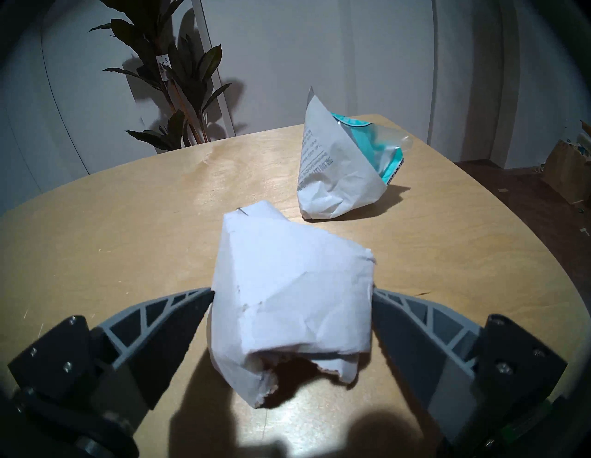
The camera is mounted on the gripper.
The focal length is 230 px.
When the white torn cardboard box at (287, 303) and the wrapper at (339, 169) are compared by camera distance, the farther is the wrapper.
The distance from the camera to the surface at (166, 396) is 0.101 meters.
The surface at (130, 187) has a depth from the camera of 0.338 meters.
